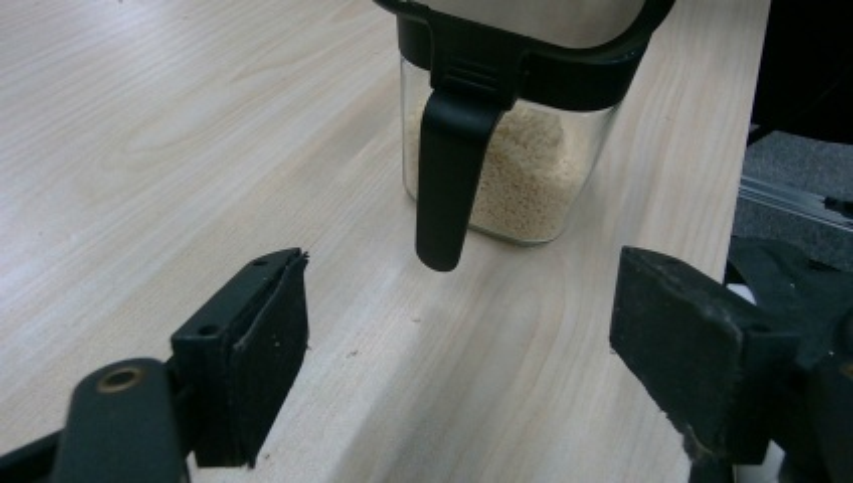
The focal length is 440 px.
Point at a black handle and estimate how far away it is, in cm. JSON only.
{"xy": [459, 115], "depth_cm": 11.1}
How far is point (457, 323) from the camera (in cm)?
15.6
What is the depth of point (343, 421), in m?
0.135
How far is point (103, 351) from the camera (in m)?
0.147
